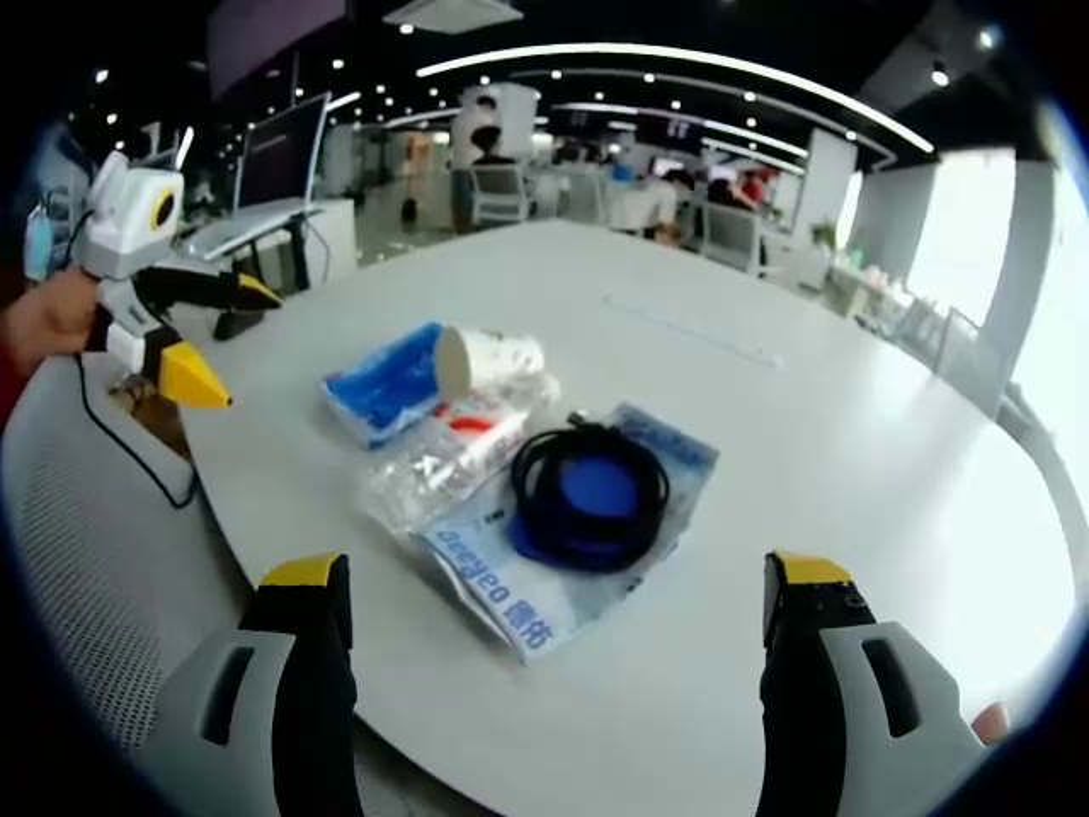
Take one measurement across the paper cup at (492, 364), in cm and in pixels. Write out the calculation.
Physical span ≈ 9.7 cm
Edge pixels: (436, 364), (543, 364)
Span in the image = 543 − 436 = 107 px
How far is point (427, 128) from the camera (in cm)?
363.9
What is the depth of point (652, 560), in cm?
20.5
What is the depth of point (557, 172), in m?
2.959
